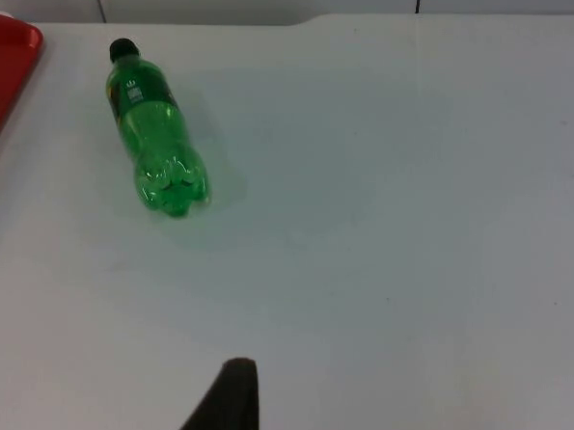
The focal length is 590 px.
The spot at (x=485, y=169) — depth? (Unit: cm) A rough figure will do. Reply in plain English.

From the viewpoint of this photo, the spot at (x=485, y=169) is 56 cm away.

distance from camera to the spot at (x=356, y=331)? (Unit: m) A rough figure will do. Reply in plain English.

The camera sees the spot at (x=356, y=331) at a depth of 0.45 m.

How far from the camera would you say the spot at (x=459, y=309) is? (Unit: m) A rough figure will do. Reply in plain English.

Looking through the camera, the spot at (x=459, y=309) is about 0.46 m away.

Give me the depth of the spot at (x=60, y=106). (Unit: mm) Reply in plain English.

The distance between the lens and the spot at (x=60, y=106) is 639 mm.

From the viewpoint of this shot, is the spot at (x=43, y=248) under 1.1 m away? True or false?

true

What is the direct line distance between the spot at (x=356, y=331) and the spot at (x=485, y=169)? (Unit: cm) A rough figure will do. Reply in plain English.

The spot at (x=485, y=169) lies at a distance from the spot at (x=356, y=331) of about 22 cm.

